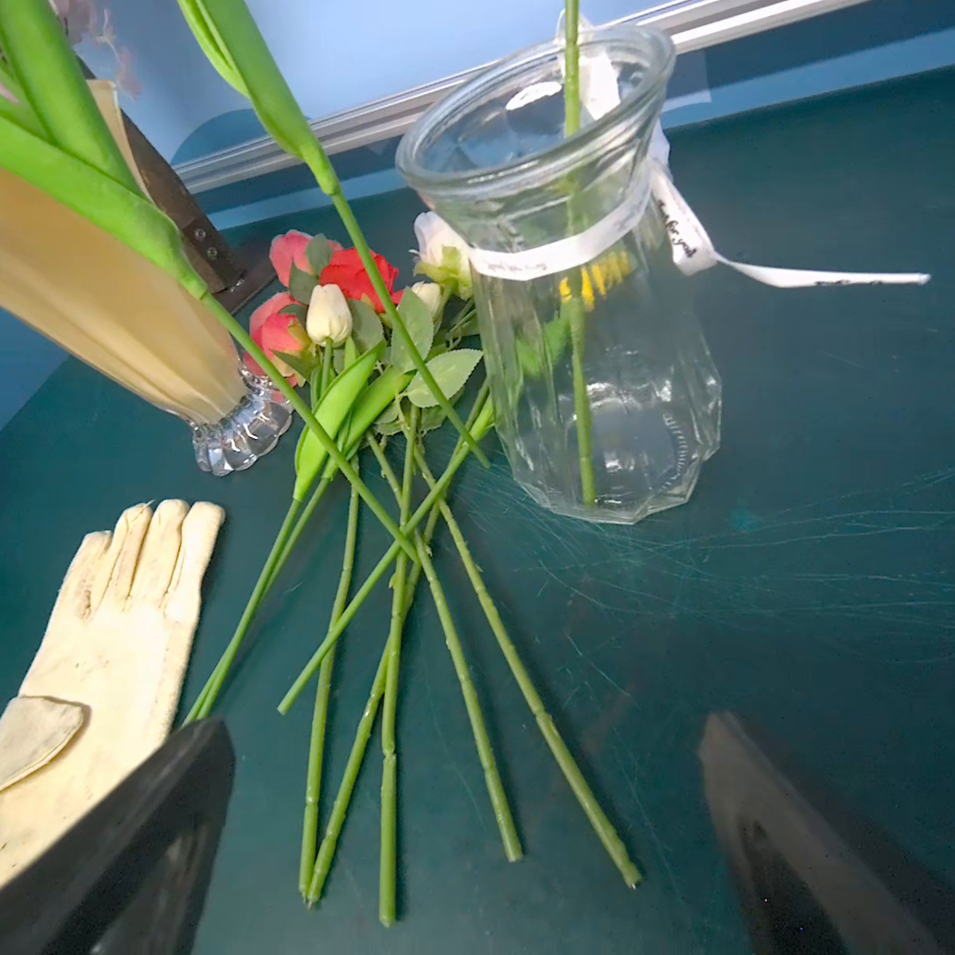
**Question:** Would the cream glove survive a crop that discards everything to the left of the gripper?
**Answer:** no

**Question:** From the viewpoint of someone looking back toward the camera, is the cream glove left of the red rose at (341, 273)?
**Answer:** no

